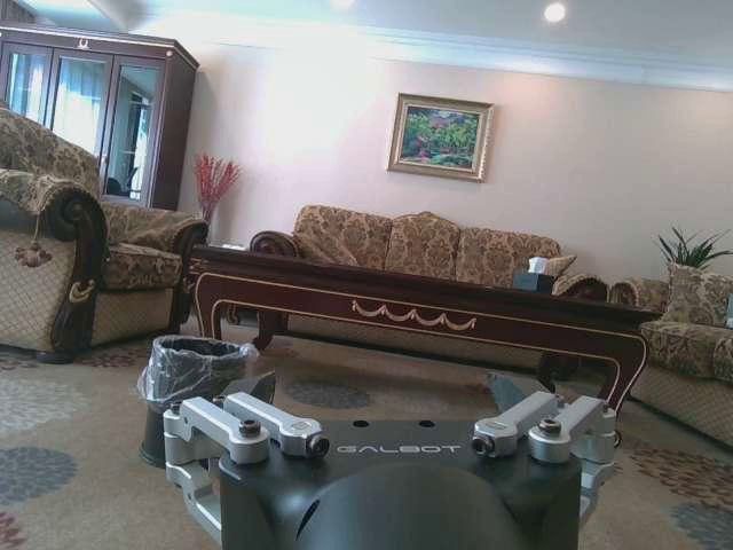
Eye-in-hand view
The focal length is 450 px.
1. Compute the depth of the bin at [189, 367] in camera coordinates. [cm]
99.9 centimeters
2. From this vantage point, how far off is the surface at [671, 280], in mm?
2344 millimeters
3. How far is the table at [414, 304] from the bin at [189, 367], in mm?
875 millimeters
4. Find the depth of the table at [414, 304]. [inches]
64.9 inches
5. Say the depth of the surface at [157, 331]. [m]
2.310 meters
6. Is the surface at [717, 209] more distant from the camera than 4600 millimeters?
no
